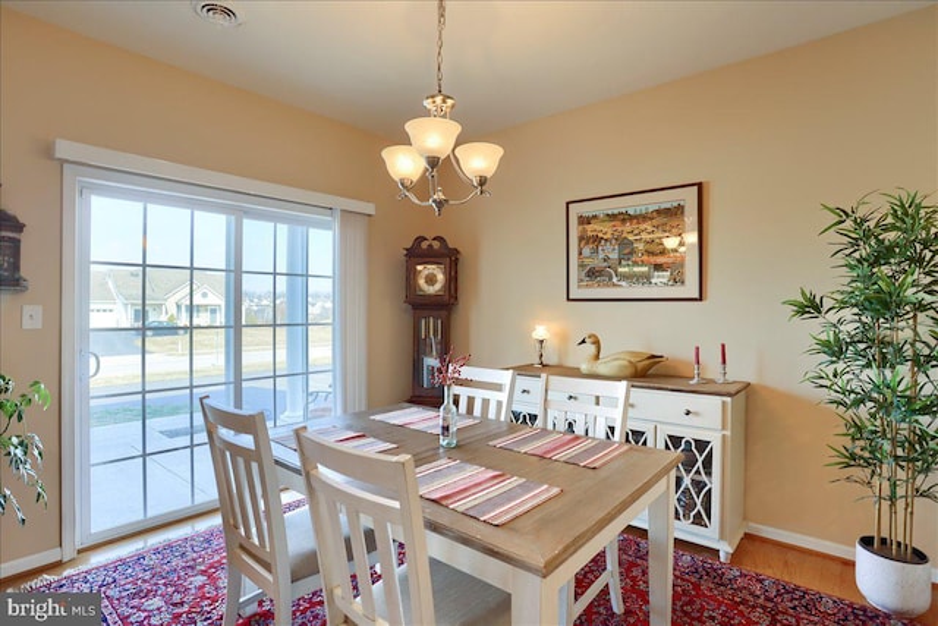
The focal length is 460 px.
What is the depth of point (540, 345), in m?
3.312
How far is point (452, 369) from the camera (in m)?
1.763
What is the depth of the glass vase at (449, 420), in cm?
171.9
